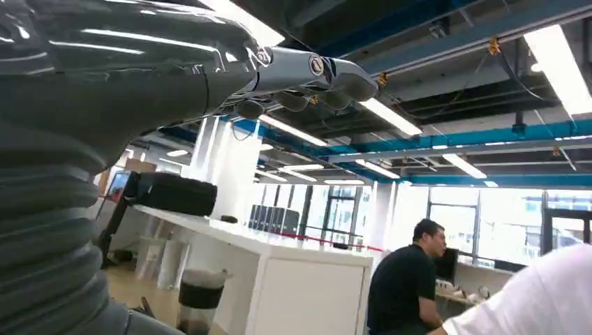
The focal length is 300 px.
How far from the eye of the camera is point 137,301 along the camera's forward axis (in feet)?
2.625

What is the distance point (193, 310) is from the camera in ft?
1.850
